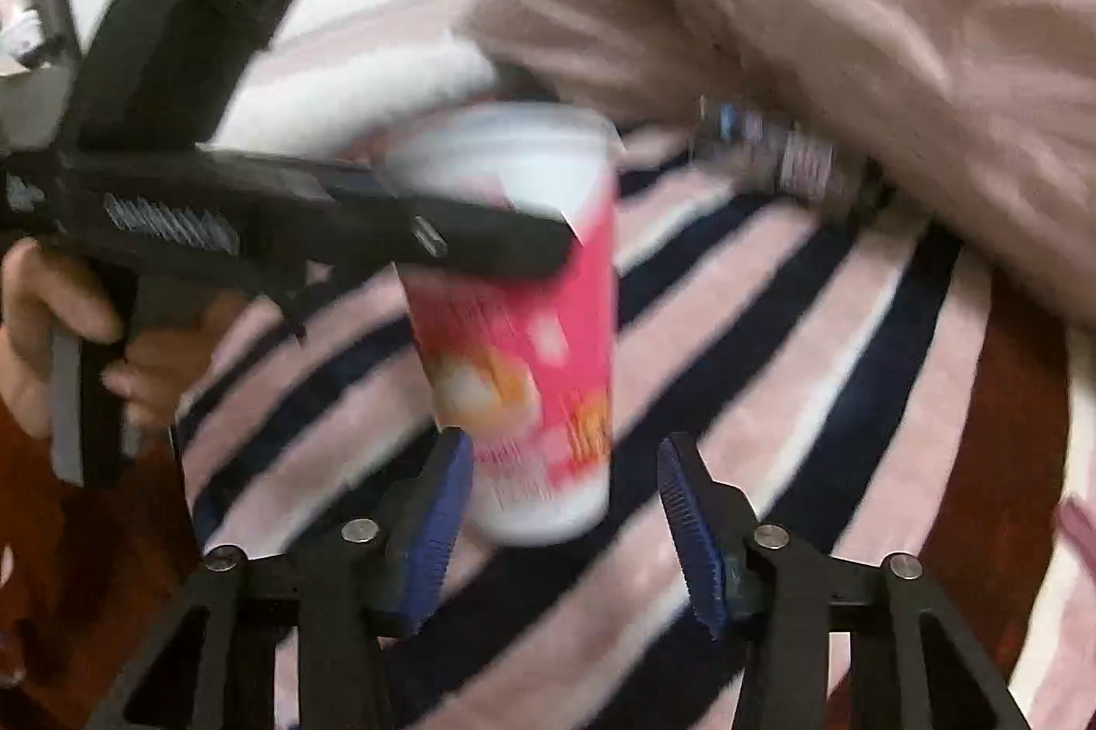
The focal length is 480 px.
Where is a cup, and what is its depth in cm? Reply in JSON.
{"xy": [514, 360], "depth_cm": 12.5}
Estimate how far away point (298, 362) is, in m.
0.236
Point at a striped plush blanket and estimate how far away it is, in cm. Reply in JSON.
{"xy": [881, 392], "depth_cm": 18.2}
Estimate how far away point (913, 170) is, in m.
0.224
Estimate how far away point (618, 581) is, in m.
0.150
